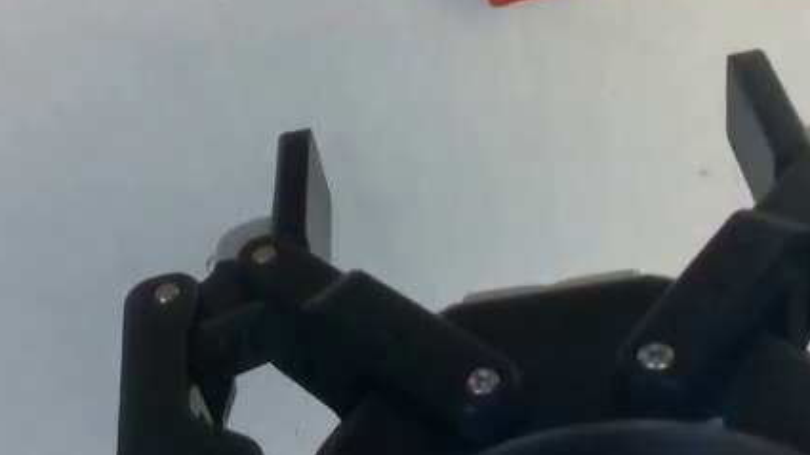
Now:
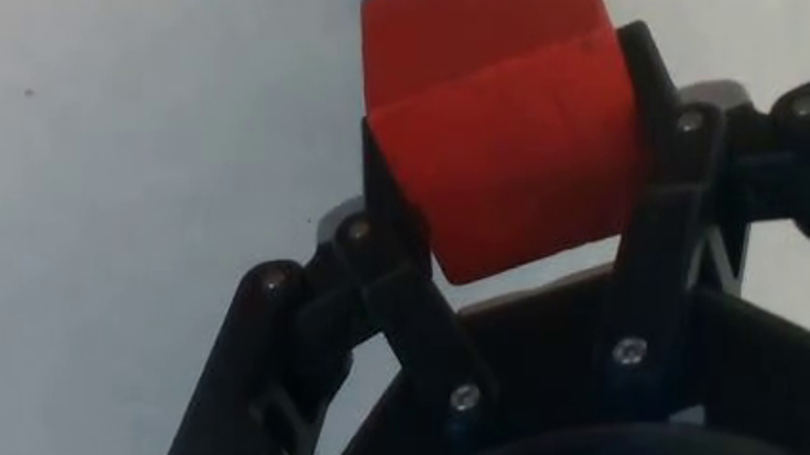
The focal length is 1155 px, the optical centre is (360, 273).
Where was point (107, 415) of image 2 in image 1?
out of view
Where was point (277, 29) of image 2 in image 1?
out of view
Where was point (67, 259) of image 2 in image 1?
out of view
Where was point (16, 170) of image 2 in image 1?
out of view
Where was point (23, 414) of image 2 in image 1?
out of view
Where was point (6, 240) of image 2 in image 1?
out of view
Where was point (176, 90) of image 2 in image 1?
out of view
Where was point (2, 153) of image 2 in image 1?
out of view
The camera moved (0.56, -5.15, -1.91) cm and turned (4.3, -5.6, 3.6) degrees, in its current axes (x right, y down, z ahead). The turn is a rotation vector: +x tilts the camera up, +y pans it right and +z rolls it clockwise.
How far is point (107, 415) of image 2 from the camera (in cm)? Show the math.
Match in image 1: out of view, so can't triangulate
Estimated depth ≈ 56.9 cm
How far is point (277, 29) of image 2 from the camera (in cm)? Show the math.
Match in image 1: out of view, so can't triangulate
Estimated depth ≈ 43.6 cm
